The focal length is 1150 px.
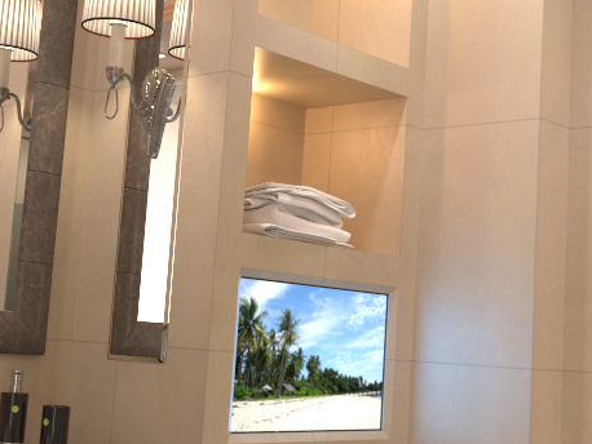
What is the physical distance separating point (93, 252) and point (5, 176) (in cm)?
30

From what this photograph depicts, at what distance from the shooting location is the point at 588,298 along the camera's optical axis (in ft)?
9.70

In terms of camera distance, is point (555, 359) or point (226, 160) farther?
point (555, 359)

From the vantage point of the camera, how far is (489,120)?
3047 millimetres

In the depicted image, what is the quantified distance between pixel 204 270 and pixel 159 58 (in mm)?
560

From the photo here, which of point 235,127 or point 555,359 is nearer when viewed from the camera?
point 235,127

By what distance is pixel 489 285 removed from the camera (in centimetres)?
299

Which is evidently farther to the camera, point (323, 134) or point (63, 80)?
point (323, 134)

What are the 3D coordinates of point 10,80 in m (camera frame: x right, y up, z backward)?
(-0.69, 0.34, -2.75)

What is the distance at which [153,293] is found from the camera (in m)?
2.71

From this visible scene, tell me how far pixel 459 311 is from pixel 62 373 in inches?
40.7

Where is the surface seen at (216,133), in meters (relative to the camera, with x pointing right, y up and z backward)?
(-0.18, 0.20, -2.64)

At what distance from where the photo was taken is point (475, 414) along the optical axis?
9.75ft

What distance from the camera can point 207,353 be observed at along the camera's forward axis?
2568 mm

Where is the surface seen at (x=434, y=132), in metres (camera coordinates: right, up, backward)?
(0.38, 0.25, -3.16)

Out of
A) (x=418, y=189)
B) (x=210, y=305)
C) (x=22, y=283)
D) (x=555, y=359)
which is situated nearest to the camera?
(x=210, y=305)

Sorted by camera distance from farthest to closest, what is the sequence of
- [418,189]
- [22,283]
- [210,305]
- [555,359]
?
[418,189]
[555,359]
[22,283]
[210,305]

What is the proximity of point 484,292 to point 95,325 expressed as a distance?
100 centimetres

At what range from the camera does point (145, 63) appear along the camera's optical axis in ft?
9.30

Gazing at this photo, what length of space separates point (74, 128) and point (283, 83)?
1.87 feet

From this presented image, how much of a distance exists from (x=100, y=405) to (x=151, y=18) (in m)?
0.94

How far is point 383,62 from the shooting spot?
10.1 ft

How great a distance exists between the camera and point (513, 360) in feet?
9.55
